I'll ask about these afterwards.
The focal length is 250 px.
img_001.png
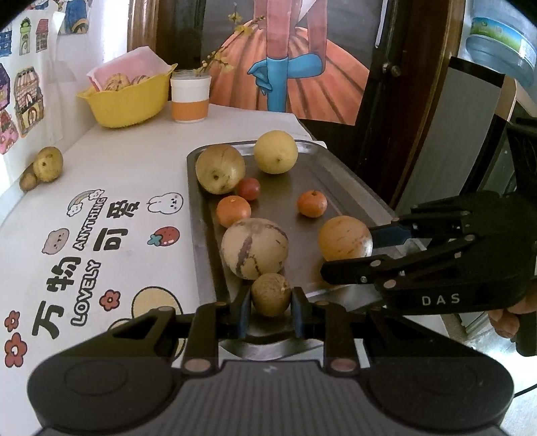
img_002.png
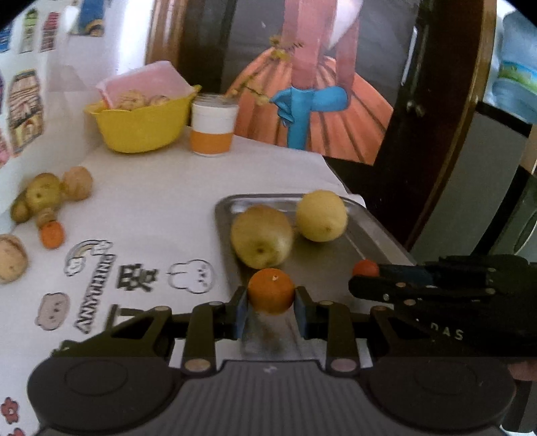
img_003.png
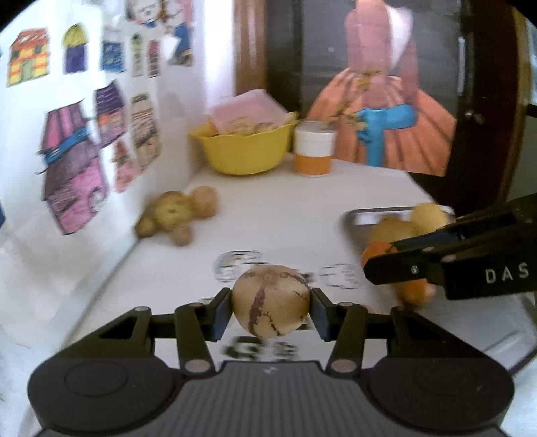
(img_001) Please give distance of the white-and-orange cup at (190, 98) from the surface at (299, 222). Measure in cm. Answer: 35.4 centimeters.
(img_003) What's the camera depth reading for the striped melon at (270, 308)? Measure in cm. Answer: 12.8 centimeters.
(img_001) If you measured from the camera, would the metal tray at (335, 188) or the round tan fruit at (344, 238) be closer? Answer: The round tan fruit.
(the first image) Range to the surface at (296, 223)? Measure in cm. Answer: 25.1 centimeters.
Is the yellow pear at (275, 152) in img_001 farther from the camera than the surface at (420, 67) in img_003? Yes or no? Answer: No.
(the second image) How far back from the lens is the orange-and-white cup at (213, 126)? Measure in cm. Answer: 39.0 centimeters.
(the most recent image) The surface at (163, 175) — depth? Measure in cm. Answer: 35.4 centimeters.
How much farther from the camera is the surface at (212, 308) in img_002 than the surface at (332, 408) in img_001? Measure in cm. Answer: 6.2 centimeters.
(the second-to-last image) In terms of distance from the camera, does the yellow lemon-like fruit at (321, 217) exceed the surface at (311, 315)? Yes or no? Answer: Yes.
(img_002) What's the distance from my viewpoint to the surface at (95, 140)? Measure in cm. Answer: 38.3 centimeters.
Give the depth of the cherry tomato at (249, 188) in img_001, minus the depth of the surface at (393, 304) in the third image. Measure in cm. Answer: 4.6 centimeters.
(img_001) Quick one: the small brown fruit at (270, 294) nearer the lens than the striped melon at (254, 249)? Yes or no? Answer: Yes.
